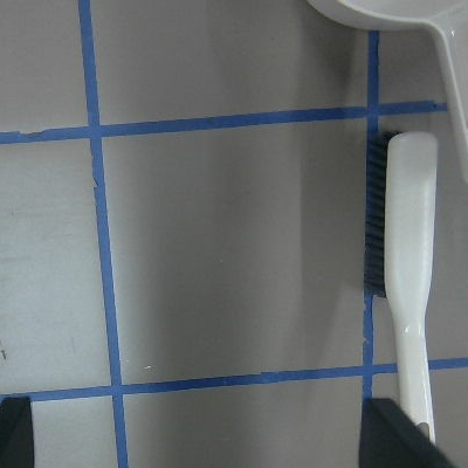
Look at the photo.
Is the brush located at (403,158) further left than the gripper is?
no
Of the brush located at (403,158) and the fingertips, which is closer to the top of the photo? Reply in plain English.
The brush located at (403,158) is nearer the top of the photo than the fingertips.
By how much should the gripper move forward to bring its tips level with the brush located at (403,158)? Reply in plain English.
Looking down the gripper's axis, the fingertips are behind the brush located at (403,158) by 11.5 inches.
